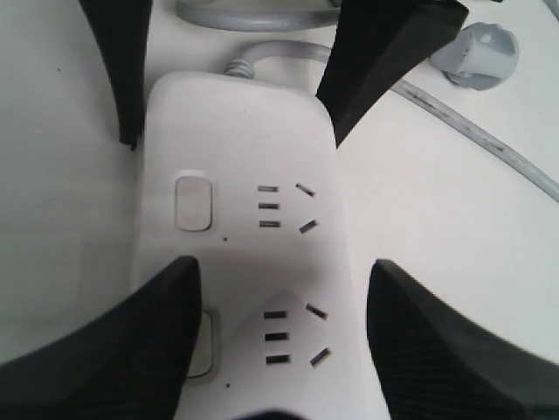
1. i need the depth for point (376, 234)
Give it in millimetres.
Approx. 200 millimetres
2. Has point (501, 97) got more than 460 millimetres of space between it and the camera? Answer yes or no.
No
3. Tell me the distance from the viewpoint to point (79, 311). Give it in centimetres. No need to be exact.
Approx. 15 centimetres
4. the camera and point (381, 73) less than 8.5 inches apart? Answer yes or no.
Yes
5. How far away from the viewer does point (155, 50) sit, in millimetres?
Approx. 187 millimetres
